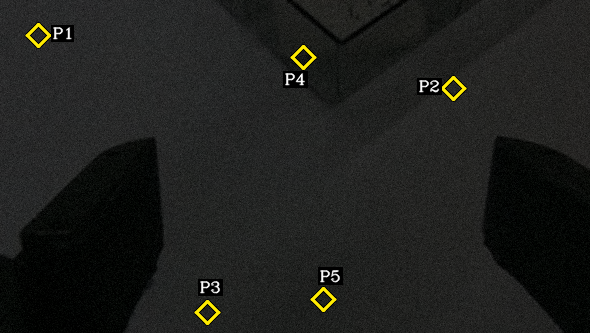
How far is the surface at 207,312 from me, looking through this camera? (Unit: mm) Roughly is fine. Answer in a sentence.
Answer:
The surface at 207,312 sits about 161 mm away.
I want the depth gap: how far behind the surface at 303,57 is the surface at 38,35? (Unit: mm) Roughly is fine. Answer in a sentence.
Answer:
The surface at 38,35 sits 46 mm further back.
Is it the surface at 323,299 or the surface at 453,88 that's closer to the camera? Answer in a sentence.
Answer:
It's the surface at 323,299.
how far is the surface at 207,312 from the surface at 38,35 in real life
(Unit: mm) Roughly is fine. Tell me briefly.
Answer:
Approximately 163 mm.
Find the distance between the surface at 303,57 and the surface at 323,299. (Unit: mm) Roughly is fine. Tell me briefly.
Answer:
88 mm
